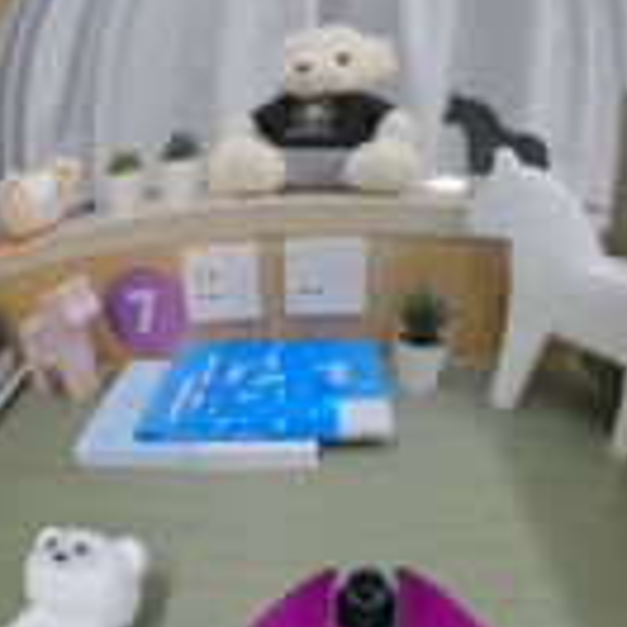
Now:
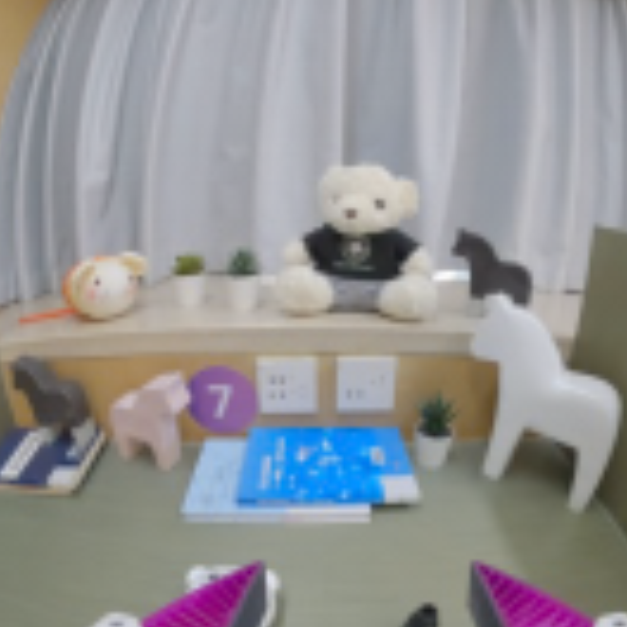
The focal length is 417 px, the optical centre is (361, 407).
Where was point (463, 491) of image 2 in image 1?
[461, 425]
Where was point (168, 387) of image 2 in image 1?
[66, 292]
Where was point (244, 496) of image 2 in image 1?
[147, 429]
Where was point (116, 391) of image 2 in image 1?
[29, 312]
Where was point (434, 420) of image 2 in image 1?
[418, 323]
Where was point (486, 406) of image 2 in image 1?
[494, 312]
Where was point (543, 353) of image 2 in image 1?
[573, 227]
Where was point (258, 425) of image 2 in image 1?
[189, 339]
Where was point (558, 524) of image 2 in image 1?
[595, 478]
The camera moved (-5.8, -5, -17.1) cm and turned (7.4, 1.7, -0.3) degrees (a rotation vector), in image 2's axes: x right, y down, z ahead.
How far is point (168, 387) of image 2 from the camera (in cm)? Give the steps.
Match in image 1: (66, 292)
Lens distortion: too large to triangulate
Estimated depth ~ 51.4 cm
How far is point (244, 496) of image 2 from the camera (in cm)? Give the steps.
Match in image 1: (147, 429)
Lens distortion: too large to triangulate
Estimated depth ~ 50.4 cm
